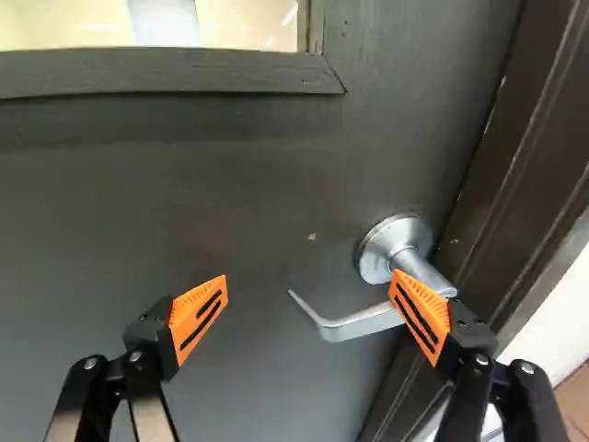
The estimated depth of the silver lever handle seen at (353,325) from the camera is 163 millimeters.
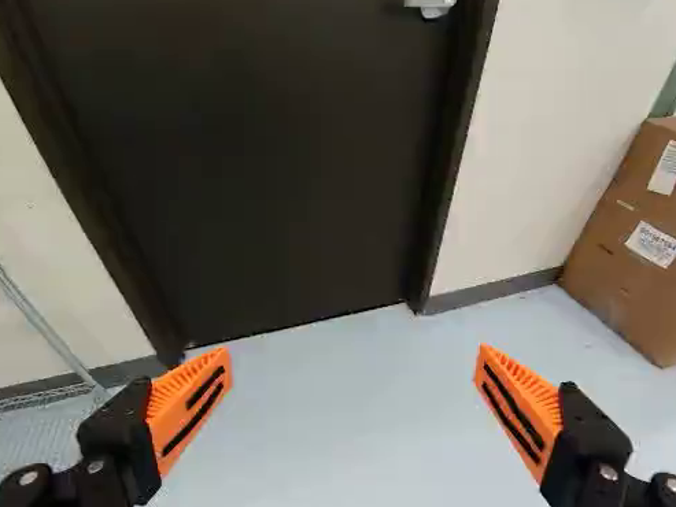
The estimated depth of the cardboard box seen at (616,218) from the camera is 1201 millimeters.
